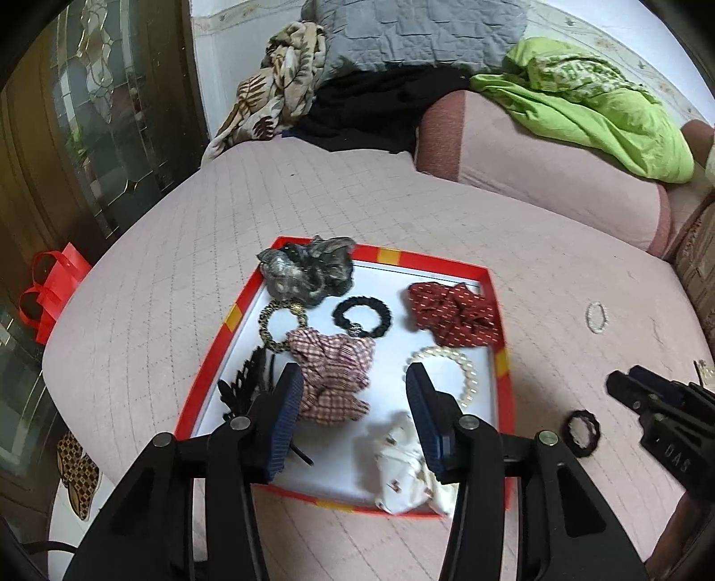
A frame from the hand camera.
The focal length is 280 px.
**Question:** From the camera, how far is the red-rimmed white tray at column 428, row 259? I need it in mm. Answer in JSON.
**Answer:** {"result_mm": 314}

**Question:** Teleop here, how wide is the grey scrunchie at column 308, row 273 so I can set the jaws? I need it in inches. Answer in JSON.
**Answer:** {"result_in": 3.6}

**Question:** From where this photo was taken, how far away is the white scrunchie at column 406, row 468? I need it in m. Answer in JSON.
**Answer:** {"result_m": 0.150}

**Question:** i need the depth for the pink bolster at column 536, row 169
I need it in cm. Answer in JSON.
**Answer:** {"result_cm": 47.0}

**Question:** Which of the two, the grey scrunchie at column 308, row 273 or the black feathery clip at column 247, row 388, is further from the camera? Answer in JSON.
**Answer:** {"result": "grey scrunchie"}

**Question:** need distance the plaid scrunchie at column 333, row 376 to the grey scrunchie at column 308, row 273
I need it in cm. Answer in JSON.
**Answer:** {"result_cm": 10.7}

